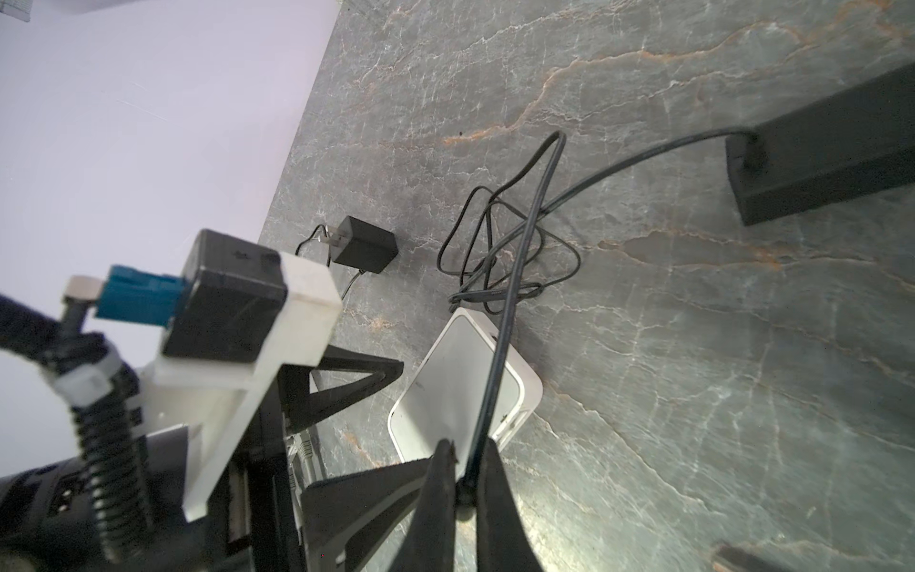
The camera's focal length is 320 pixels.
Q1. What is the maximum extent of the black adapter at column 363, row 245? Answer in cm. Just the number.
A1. 5.7

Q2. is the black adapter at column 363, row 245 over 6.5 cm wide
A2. no

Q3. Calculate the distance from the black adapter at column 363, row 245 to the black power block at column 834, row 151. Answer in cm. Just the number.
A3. 27.1

